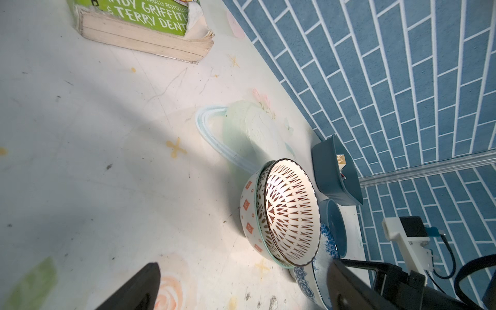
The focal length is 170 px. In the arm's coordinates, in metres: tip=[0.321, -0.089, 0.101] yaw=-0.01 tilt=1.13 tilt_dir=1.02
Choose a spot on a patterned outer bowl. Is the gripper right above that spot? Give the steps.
Patterned outer bowl: pixel (292, 206)
Going straight down, the gripper lands at: (163, 258)
Gap right in the image ≈ 0.154 m
Gap up in the image ≈ 0.059 m
Image right, in the arm's axes = (cos(yaw), sin(yaw)) = (cos(-0.01), sin(-0.01)) = (1.000, -0.010)
Image up, in the arm's axes = (-sin(yaw), cos(yaw)) = (0.010, 1.000)
Move = gap right · image right + gap up · image up = 0.154 · (1.000, -0.010) + 0.059 · (0.010, 1.000) = (0.155, 0.057) m
Goal = tip + move = (0.321, -0.089) + (0.155, 0.057) = (0.476, -0.032) m
Distance to move = √(0.155² + 0.057²) = 0.165 m
Lined up (within 0.02 m)? 0.165 ≥ 0.02, so no
